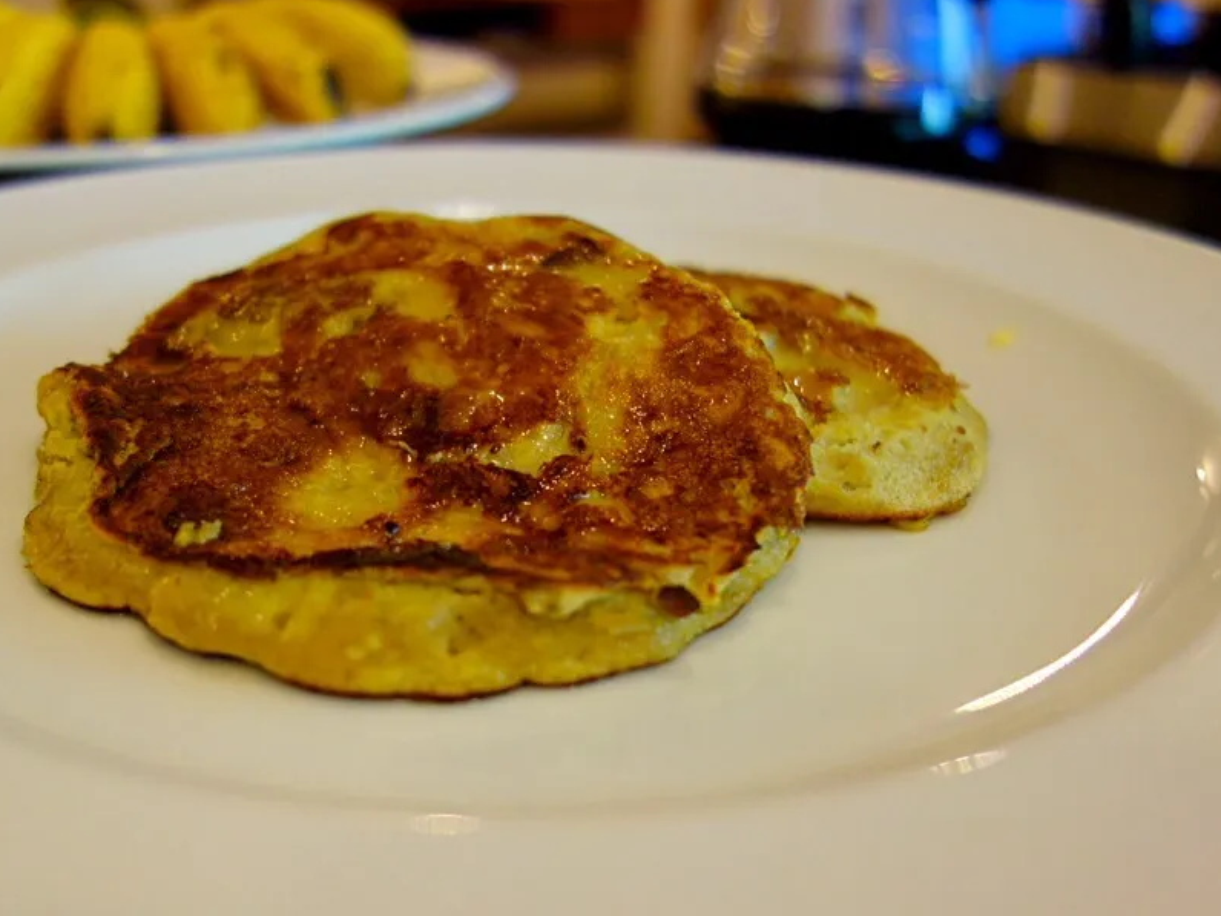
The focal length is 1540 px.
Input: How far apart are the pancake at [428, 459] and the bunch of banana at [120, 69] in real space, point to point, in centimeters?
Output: Best guess: 25.5cm.
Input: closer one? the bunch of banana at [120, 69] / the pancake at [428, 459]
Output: The pancake is the nearer one.
